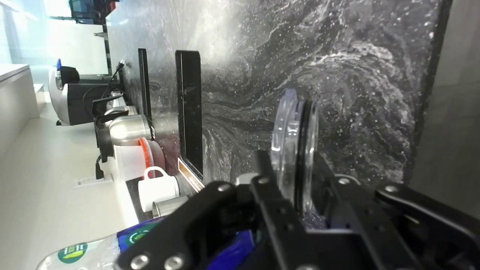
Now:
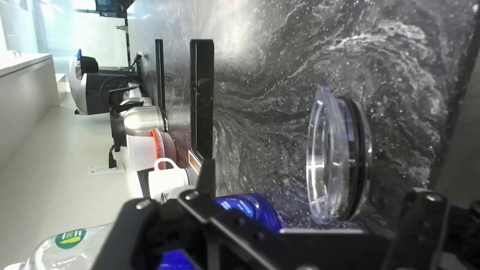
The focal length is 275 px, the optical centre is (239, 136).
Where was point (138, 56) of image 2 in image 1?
[120, 65]
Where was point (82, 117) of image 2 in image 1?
[64, 128]
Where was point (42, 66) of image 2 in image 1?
[20, 78]
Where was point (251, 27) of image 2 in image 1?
[236, 41]
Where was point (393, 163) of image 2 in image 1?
[372, 167]
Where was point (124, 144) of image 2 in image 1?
[111, 155]
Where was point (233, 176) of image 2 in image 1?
hidden
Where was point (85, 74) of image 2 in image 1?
[66, 84]
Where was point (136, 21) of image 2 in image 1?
[117, 29]
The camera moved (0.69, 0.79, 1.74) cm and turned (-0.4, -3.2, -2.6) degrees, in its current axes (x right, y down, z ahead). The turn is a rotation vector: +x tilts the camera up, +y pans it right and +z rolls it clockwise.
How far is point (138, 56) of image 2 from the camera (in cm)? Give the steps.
Match in image 1: (120, 65)
Lens distortion: small
Corrected for the turn = (120, 65) rotated by (0.4, 3.2, 2.6) degrees = (141, 60)
Shift in y = 60 - 56 = 4 px, too small to triangulate
Estimated depth ~ 125.3 cm
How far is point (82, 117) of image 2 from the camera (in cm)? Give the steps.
Match in image 1: (64, 128)
Lens distortion: small
Corrected for the turn = (64, 128) rotated by (0.4, 3.2, 2.6) degrees = (85, 119)
Shift in x = 85 - 82 = 3 px, too small to triangulate
Estimated depth ~ 147.3 cm
